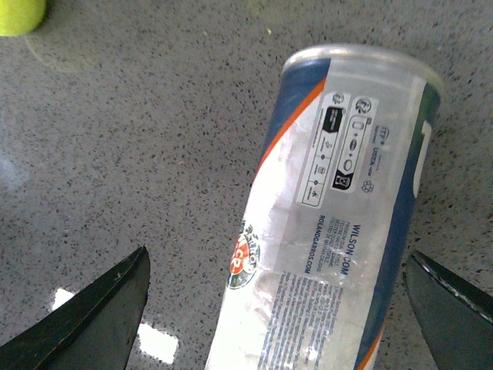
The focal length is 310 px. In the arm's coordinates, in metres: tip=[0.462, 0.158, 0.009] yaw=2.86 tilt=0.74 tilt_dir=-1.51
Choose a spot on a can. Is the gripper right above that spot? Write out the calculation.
Can: at (339, 232)
Spot straight below the gripper: (281, 255)
Offset right in the picture ≈ 0.021 m
Offset up in the picture ≈ 0.009 m
Picture right, in the arm's axes = (cos(yaw), sin(yaw)) = (cos(2.86), sin(2.86)) = (-0.961, 0.278)
Picture up, in the arm's axes = (-sin(yaw), cos(yaw)) = (-0.278, -0.961)
Move = offset right · picture right + offset up · picture up = 0.021 · (-0.961, 0.278) + 0.009 · (-0.278, -0.961) = (-0.023, -0.003) m
New position = tip + move = (0.462, 0.158) + (-0.023, -0.003) = (0.439, 0.155) m
Distance to move = √((-0.023)² + (-0.003)²) = 0.023 m
Lined up (within 0.02 m)? 0.023 ≥ 0.02, so no
